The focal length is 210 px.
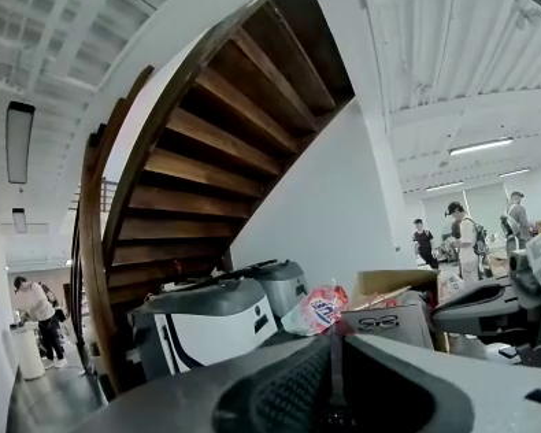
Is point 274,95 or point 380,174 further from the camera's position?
point 380,174

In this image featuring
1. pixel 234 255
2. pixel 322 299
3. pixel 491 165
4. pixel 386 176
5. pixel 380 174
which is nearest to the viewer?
pixel 322 299

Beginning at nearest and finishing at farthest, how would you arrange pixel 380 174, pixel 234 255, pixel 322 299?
pixel 322 299 < pixel 380 174 < pixel 234 255

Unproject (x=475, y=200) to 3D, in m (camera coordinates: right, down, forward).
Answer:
(4.690, -0.505, 3.315)

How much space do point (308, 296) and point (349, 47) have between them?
146.6 centimetres

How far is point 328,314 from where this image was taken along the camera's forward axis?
713 mm

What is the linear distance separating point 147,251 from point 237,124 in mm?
1253

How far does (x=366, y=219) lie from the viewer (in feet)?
5.525

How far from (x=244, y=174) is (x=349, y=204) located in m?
0.993

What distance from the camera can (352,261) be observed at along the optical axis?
1.719 m

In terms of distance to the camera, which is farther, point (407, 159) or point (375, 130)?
point (407, 159)

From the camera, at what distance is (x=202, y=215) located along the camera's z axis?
187.4cm

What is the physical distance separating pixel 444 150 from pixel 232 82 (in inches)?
144.92

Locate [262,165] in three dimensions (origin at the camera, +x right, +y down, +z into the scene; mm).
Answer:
(-79, -444, 1825)

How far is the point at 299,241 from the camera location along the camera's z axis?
1975 mm

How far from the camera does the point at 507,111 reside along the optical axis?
1.544 metres

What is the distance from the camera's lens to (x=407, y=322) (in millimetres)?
549

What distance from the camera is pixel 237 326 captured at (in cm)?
83.6

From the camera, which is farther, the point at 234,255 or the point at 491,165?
the point at 491,165

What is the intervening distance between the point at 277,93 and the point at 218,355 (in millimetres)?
1553

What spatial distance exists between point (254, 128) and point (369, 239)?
1309 mm

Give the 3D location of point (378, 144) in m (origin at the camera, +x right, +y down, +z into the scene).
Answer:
(1.070, -0.775, 1.889)

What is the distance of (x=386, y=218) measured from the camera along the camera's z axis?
5.253ft
